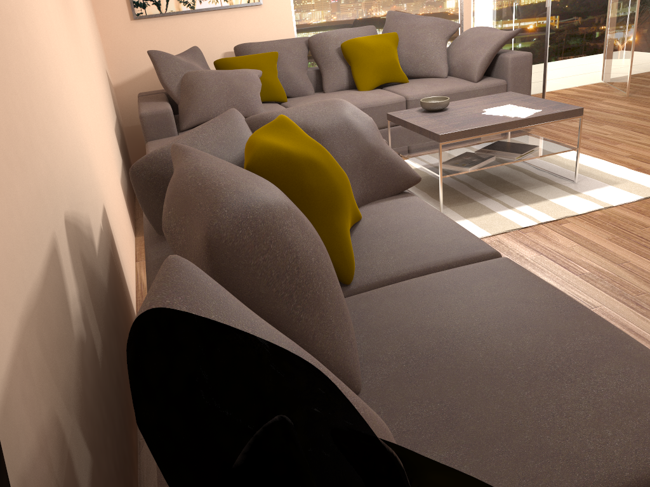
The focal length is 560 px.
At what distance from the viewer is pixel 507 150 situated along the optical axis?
13.4ft

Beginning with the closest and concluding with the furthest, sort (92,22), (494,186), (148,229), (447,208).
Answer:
(148,229) → (447,208) → (494,186) → (92,22)

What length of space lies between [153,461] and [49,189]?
3.47ft

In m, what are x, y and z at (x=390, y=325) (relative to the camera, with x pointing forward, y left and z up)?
(1.68, -0.20, -0.25)

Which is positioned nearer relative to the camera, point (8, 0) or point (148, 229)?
point (8, 0)

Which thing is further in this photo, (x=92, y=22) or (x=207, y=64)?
(x=207, y=64)

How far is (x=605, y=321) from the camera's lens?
161 cm

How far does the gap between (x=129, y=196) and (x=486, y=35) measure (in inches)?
139

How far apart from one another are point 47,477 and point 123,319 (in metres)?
1.53

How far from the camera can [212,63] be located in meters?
5.75

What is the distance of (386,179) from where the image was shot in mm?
2668

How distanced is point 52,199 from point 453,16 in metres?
5.80

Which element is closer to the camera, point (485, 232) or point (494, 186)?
point (485, 232)

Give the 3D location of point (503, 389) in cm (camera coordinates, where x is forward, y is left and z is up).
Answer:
(136, -43, -35)

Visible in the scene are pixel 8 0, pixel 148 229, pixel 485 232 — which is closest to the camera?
pixel 8 0

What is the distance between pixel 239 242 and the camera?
122cm

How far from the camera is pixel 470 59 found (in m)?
5.20

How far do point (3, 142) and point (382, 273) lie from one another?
1.24 meters

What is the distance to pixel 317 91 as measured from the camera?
5709 millimetres

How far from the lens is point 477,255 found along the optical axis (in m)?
2.07

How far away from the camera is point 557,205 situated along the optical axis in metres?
3.79

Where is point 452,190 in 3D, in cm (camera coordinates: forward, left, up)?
(426, -96, 40)

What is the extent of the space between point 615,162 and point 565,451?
3885mm
